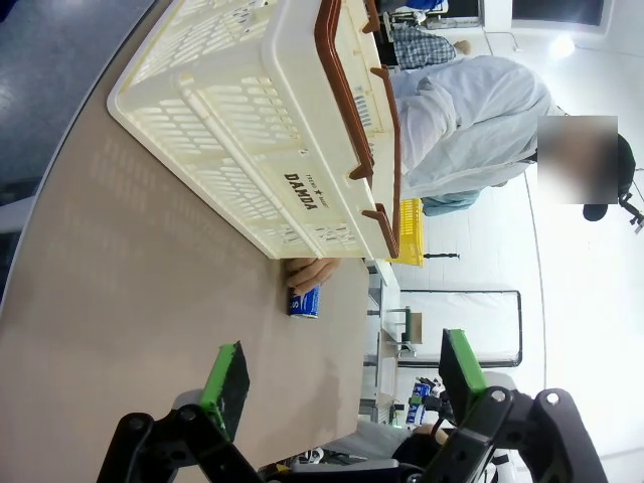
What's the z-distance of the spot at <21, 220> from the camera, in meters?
The spot at <21, 220> sits about 0.2 metres away.
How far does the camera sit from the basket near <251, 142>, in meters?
Around 0.3 metres.
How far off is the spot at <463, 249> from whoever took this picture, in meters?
4.6 metres, roughly.
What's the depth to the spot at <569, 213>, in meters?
Close to 4.2 metres.
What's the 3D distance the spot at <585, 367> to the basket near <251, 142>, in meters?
Approximately 4.8 metres.
